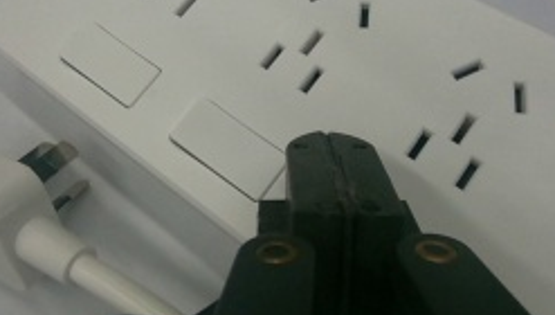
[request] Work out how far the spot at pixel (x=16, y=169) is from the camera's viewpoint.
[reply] 12.1 cm
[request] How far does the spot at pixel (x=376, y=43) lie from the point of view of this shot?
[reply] 12.5 cm
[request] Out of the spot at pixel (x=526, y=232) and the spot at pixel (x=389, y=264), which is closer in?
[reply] the spot at pixel (x=389, y=264)
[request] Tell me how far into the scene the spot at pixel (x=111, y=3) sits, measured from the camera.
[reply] 14.3 cm
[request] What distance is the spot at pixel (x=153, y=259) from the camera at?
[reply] 14.2 cm
